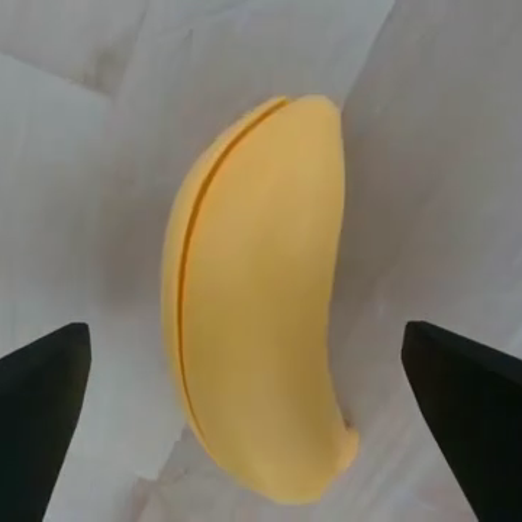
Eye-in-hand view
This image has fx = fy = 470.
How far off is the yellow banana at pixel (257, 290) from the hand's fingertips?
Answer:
~2.7 centimetres
